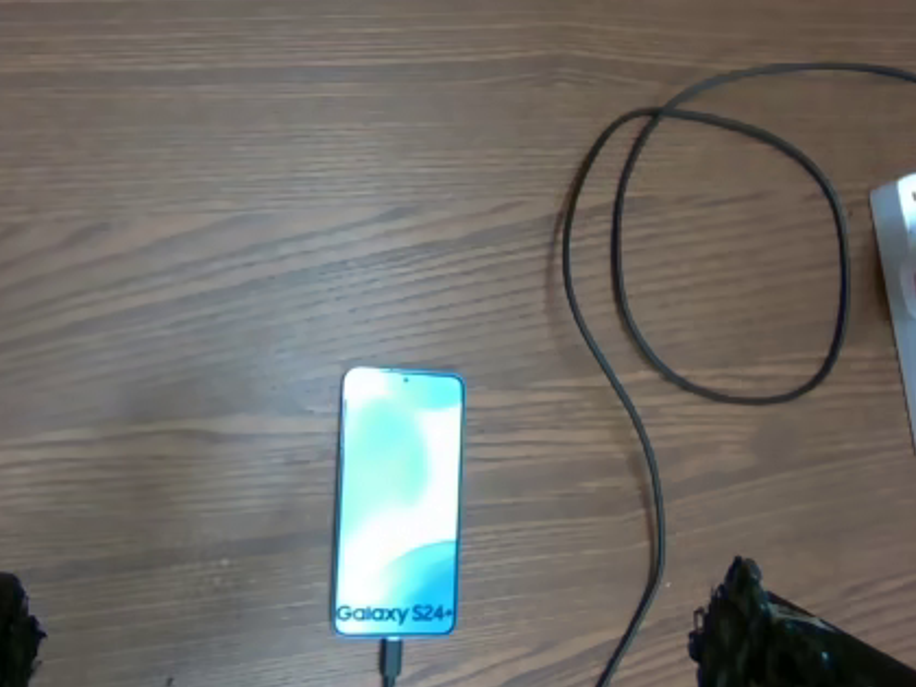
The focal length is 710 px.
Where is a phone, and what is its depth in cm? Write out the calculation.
Position in the image: (369, 605)
Endpoints: (392, 635), (405, 372)
Size in pixels = √((405 − 392)² + (635 − 372)²) = 263 px
Real size ≈ 15.7 cm
Depth = focal length × real size / size in pixels = 710 × 15.7 / 263 = 42.4 cm
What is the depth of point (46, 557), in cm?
39.1
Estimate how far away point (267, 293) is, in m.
0.429
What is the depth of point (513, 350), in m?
0.459
